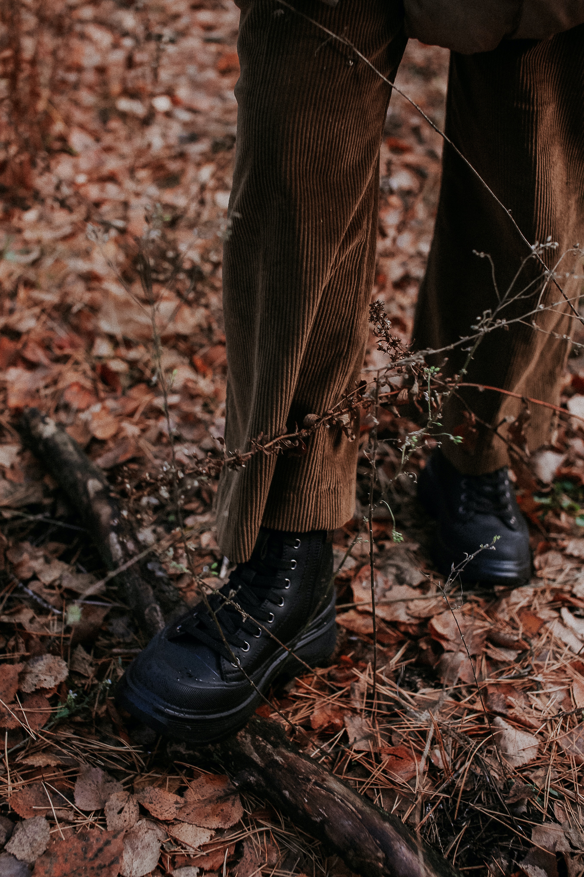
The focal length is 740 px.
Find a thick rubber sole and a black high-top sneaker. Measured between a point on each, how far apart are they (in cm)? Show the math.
Thick rubber sole: at (238, 716), depth ≈ 85.0 cm
Black high-top sneaker: at (242, 648), depth ≈ 87.7 cm
Offset across the image ≈ 7.0 cm
Depth offset = 87.7 - 85.0 = 2.7 cm
Straight-line distance = sqrt(offset across the image^2 + depth offset^2) = sqrt(7.0^2 + 2.7^2) = 7.5 cm
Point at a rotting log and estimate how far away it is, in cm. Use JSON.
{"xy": [103, 522], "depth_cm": 104.1}
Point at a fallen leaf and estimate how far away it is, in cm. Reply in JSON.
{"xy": [211, 802], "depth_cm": 81.2}
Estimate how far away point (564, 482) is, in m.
1.254
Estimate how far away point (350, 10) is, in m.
0.700
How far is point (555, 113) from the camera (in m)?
0.848
